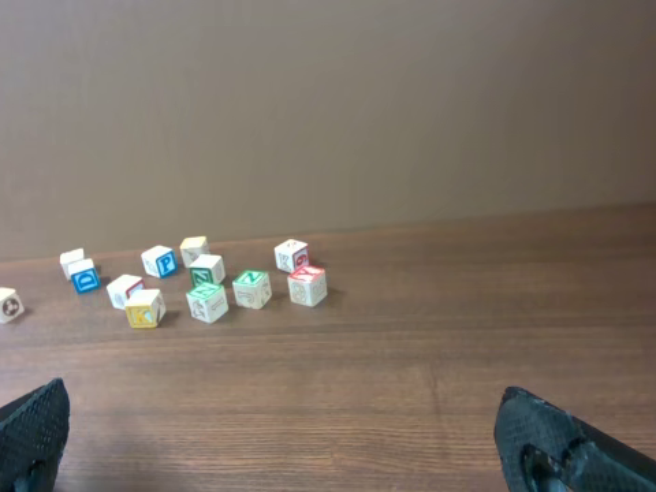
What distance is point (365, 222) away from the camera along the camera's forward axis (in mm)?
637

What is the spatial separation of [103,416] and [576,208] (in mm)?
616

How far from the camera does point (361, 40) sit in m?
0.538

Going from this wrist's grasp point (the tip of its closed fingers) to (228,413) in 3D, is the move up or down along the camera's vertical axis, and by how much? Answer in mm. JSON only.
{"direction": "down", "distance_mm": 96}

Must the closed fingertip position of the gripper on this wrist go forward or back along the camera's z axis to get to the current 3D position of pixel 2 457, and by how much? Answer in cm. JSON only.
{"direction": "back", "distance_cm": 2.6}

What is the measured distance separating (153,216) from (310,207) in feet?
0.764

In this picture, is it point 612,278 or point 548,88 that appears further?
point 548,88

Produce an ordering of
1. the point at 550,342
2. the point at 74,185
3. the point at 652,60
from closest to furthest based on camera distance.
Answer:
the point at 550,342
the point at 652,60
the point at 74,185

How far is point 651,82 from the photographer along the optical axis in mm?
561

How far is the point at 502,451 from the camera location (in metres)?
0.098

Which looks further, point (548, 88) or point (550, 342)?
point (548, 88)

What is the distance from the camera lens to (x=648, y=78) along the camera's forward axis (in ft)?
1.833

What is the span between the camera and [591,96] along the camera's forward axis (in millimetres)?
568

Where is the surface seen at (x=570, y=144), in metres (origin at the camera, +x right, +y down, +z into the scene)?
(0.305, -0.129, 0.591)

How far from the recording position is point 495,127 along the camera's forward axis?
0.583 m

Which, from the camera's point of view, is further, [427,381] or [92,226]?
[92,226]

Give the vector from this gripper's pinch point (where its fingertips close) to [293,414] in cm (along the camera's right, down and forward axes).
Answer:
(-1.7, 9.3, 24.1)

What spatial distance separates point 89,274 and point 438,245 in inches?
17.36

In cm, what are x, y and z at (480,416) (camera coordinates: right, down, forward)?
(10.6, 12.0, 32.3)

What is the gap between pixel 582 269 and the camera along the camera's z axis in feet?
1.595

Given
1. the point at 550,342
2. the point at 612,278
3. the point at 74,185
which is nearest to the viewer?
the point at 550,342

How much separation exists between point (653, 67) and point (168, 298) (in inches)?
24.75

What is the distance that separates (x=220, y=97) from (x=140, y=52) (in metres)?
0.114

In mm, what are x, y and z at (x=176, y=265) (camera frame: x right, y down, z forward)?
(-200, 26, 570)

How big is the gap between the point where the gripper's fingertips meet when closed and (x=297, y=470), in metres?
0.229

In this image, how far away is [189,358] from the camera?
40.5cm

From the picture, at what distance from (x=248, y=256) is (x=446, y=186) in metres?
0.283
